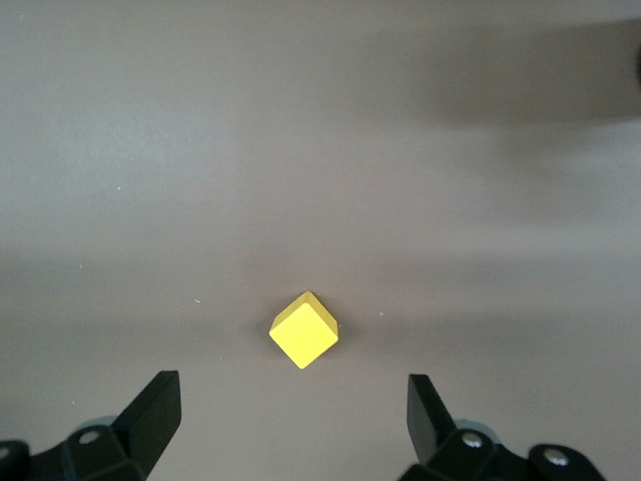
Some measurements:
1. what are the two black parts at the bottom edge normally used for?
They're gripper fingers, used for grasping and picking things up.
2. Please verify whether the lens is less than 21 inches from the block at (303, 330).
Yep.
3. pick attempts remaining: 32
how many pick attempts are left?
There are 32 pick attempts left.
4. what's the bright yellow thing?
It's a plain yellow cube-shaped block.
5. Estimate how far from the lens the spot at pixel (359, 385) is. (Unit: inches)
16.8
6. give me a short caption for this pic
Yellow cube on a grey surface
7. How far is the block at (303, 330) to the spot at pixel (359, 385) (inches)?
4.5
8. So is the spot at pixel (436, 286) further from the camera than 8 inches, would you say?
Yep.
